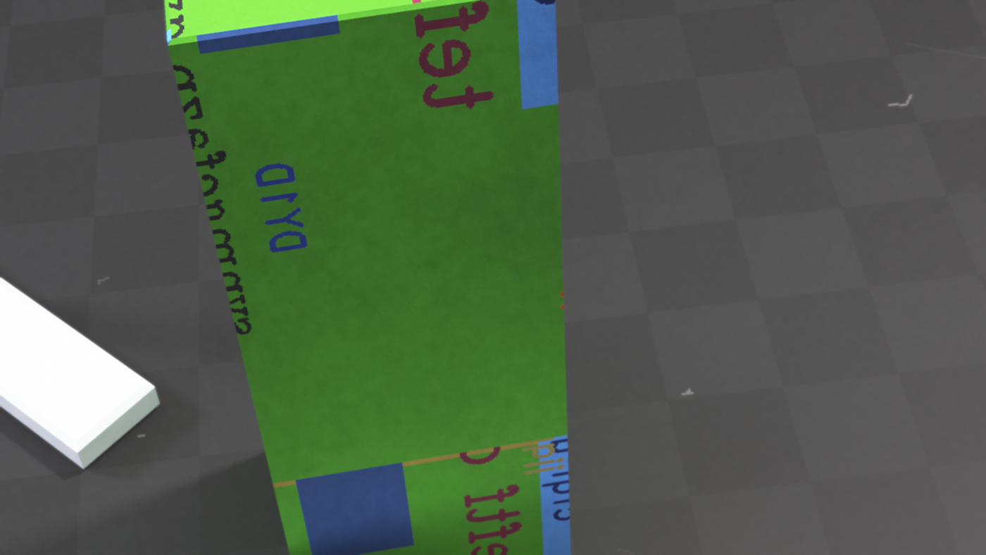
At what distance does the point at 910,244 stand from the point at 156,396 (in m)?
0.24

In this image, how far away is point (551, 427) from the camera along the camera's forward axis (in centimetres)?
42.7

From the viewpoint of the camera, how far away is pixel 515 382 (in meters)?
0.41

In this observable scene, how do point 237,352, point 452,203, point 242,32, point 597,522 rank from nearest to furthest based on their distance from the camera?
point 242,32, point 452,203, point 597,522, point 237,352

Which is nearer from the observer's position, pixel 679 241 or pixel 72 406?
pixel 72 406

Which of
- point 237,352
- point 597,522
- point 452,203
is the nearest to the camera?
point 452,203

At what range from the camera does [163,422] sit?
52.7 centimetres

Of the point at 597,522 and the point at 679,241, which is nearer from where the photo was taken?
the point at 597,522

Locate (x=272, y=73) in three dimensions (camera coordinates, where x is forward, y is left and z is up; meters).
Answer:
(0.332, 0.041, 0.038)

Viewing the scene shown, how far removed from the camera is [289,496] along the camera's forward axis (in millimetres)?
430

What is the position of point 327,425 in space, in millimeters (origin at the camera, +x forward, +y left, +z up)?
(412, 38, -34)

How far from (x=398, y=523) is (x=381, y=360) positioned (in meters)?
0.06

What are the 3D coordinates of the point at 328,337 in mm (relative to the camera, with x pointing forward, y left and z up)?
(390, 36, -13)

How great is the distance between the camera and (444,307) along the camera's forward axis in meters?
0.39

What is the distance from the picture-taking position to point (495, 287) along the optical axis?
1.269 feet

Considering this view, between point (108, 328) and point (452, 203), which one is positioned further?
point (108, 328)

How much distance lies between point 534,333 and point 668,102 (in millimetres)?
226

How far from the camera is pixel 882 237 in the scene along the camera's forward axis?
0.56 metres

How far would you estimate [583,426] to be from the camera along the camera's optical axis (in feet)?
1.70

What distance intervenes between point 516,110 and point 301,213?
0.05m

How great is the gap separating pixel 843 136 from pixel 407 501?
0.23 m

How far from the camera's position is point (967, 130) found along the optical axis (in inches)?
23.32

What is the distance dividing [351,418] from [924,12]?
1.034 feet
